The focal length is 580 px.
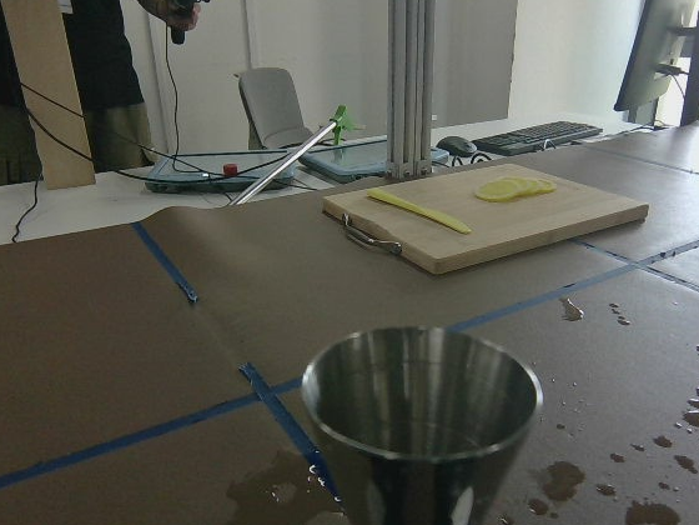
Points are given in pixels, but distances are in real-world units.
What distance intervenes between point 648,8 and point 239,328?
1.095 meters

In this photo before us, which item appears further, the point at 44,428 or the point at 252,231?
the point at 252,231

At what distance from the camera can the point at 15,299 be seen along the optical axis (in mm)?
524

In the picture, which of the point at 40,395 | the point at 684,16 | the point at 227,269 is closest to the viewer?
the point at 40,395

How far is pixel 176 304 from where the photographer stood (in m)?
0.513

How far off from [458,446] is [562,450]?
0.188 metres

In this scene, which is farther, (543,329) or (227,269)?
(227,269)

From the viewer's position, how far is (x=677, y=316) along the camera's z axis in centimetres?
48.0

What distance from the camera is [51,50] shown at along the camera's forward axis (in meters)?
1.118

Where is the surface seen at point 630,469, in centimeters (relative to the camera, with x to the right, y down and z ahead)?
(15.9, 11.7, 32.2)

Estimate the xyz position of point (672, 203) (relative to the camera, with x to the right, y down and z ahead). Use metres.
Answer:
(0.427, -0.079, 0.756)

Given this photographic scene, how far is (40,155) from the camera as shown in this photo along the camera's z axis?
1167 millimetres

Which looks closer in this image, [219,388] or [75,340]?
[219,388]

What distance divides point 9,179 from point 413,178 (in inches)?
44.35

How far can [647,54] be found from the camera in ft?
3.964

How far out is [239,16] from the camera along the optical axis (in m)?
2.553

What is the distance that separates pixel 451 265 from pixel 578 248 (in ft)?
0.524

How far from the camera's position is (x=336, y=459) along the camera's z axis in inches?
5.98

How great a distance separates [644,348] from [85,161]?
1.119 metres

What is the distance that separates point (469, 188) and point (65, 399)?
1.785ft

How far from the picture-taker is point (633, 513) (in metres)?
0.294

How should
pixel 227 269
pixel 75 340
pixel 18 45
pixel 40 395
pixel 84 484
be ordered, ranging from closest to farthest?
pixel 84 484, pixel 40 395, pixel 75 340, pixel 227 269, pixel 18 45

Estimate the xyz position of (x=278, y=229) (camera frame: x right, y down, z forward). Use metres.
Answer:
(-0.082, -0.039, 0.681)
